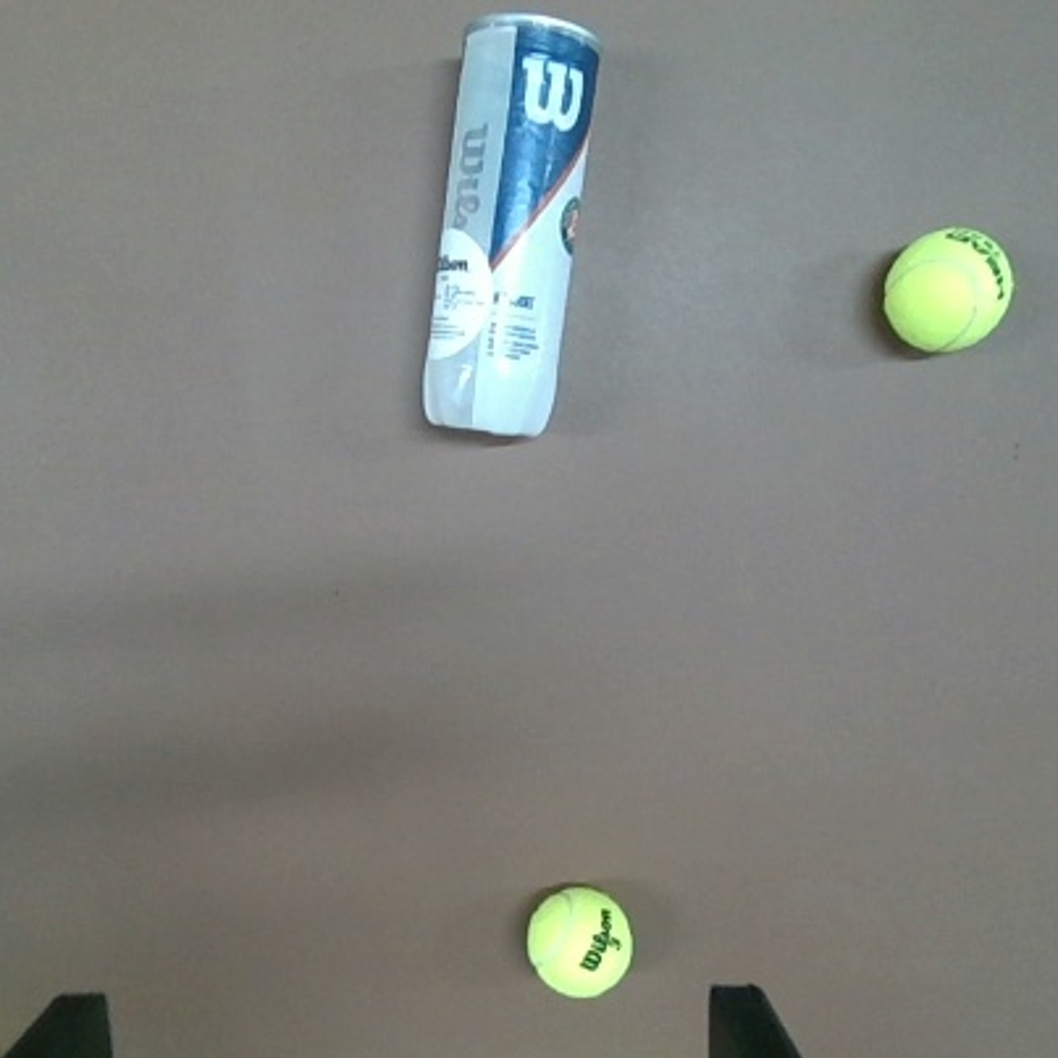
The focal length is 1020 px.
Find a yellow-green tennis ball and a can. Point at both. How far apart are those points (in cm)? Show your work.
Yellow-green tennis ball: at (949, 282), depth ≈ 55.4 cm
Can: at (529, 66), depth ≈ 51.5 cm
Difference in the image plane ≈ 25.2 cm
Depth difference = 55.4 − 51.5 = 3.9 cm
Distance = √(difference in the image plane² + depth difference²) = √(25.2² + 3.9²) = 25.5 cm
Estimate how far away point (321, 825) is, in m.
0.679
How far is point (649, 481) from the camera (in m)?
0.630
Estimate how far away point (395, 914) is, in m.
0.693
